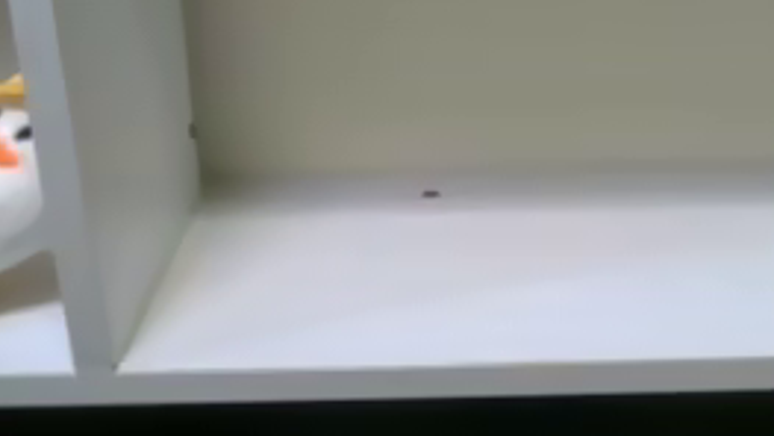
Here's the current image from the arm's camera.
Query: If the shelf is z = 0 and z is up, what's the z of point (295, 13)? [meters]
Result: 0.076 metres.
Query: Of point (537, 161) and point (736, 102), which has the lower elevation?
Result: Point (537, 161).
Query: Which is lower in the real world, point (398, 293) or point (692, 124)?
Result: Point (398, 293).
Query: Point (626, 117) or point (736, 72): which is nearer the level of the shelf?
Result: Point (626, 117).
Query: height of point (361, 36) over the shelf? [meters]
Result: 0.066 metres.
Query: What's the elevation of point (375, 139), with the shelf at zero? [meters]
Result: 0.016 metres.
